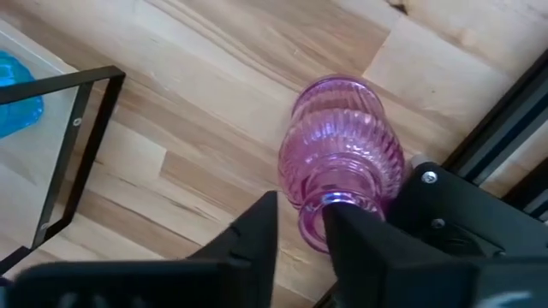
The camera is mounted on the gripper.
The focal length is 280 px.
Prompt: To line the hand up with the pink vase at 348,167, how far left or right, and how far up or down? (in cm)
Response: Right by 1.5 cm / up by 1.6 cm

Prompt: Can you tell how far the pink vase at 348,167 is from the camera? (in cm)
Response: Approx. 10.2 cm

